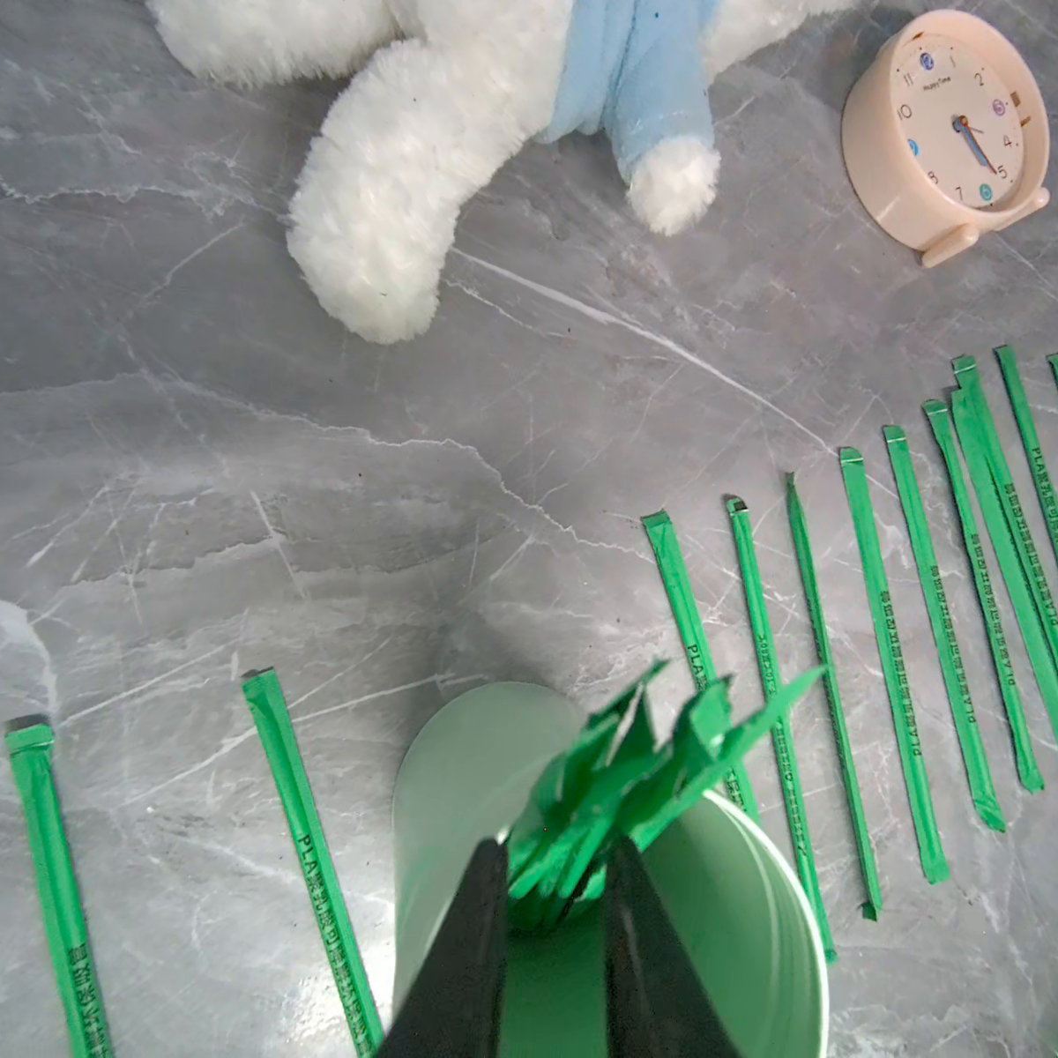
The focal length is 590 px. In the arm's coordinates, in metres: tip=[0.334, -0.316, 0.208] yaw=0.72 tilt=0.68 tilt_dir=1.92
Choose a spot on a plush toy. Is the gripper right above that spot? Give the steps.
Plush toy: at (483, 75)
Where the gripper would land: (451, 718)
Error right in the image: about -0.002 m
Error up in the image: about 0.234 m
Image right, in the arm's axes = (cos(yaw), sin(yaw)) = (cos(0.72), sin(0.72)) = (0.752, 0.659)
Image up, in the arm's axes = (-sin(yaw), cos(yaw)) = (-0.659, 0.752)
Move = error right * image right + error up * image up = -0.002 * (0.752, 0.659) + 0.234 * (-0.659, 0.752) = (-0.156, 0.175) m
New position = tip + move = (0.334, -0.316) + (-0.156, 0.175) = (0.178, -0.141) m
Length of the move = sqrt((-0.156)^2 + 0.175^2) = 0.234 m
Lined up (within 0.02 m)? 0.234 >= 0.02, so no
